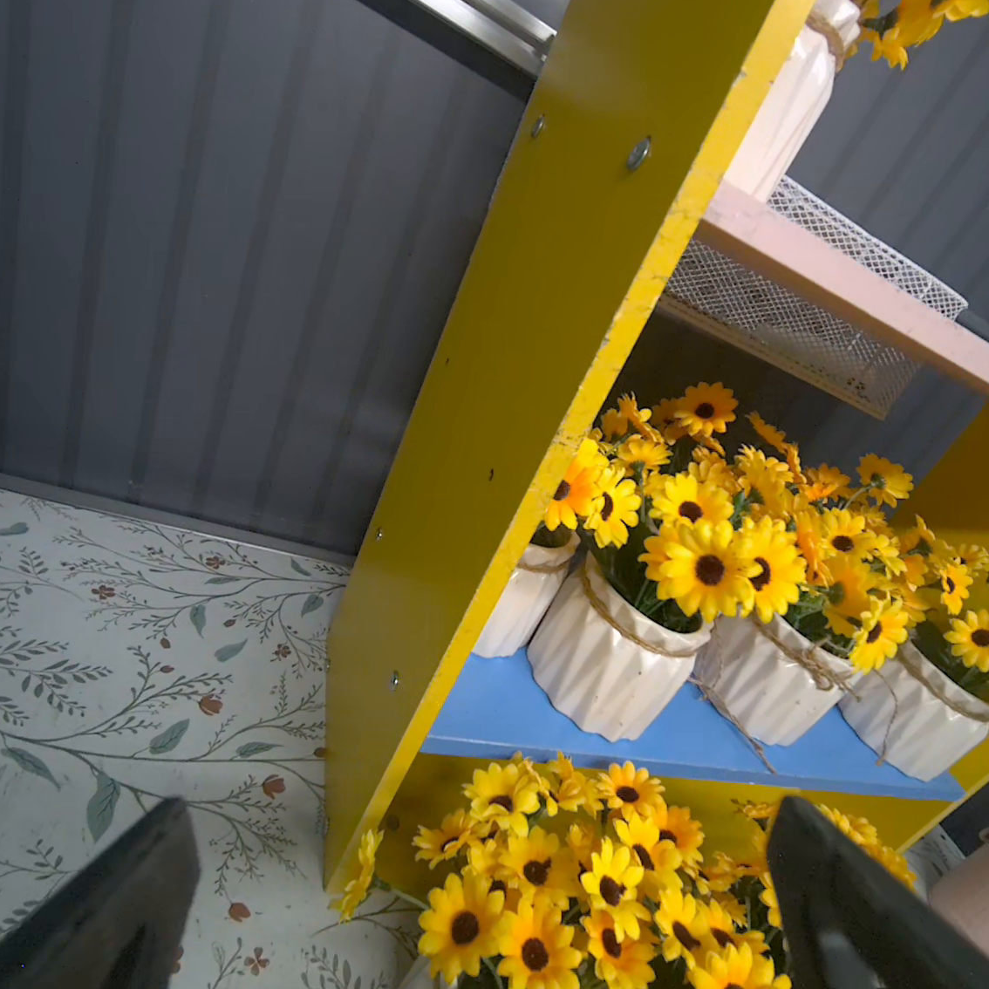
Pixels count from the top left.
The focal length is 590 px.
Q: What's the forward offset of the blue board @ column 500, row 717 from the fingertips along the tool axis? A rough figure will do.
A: About 18 cm.
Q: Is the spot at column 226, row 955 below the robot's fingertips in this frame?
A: Yes.
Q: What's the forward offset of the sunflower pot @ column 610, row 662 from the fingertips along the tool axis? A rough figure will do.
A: About 19 cm.
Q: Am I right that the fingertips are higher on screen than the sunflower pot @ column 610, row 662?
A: No.
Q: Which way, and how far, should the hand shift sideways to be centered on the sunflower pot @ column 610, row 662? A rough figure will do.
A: 7 cm right.
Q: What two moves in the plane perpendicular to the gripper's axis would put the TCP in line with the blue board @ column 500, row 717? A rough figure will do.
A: 1 cm right and 17 cm down.
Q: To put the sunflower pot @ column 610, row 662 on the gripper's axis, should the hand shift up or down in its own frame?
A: Down.
